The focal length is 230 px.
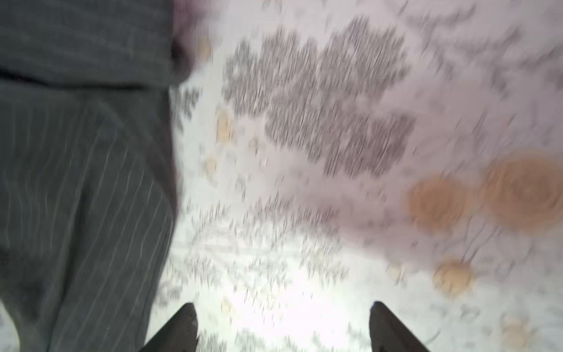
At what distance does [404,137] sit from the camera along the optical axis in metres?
0.137

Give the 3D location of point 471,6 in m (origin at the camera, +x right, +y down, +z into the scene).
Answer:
(0.103, -0.086, 0.129)

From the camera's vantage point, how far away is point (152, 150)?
0.602ft

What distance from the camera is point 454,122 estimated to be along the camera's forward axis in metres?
0.130

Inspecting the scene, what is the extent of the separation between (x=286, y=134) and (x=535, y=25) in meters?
0.139

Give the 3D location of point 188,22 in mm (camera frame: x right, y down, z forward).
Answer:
(-71, -109, 181)

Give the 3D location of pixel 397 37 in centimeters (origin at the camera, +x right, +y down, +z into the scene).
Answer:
(6.8, -7.6, 13.9)

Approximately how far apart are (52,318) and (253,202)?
0.218 m

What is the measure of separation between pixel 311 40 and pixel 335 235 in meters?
0.119

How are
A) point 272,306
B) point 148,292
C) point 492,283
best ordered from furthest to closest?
point 148,292
point 272,306
point 492,283

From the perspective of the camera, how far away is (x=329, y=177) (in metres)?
0.148

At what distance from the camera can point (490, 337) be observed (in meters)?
0.122

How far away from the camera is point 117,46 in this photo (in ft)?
0.594

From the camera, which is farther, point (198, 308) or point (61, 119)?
point (61, 119)

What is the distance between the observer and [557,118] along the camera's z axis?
117 millimetres

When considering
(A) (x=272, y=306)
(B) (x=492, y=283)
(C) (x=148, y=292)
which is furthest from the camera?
(C) (x=148, y=292)

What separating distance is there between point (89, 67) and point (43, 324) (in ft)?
0.718

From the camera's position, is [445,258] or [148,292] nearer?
[445,258]

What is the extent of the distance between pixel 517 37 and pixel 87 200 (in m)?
0.307

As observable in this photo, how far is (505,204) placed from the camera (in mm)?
122

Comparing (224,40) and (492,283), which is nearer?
(492,283)

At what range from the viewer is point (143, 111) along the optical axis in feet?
0.610

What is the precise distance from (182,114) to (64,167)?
0.116 m
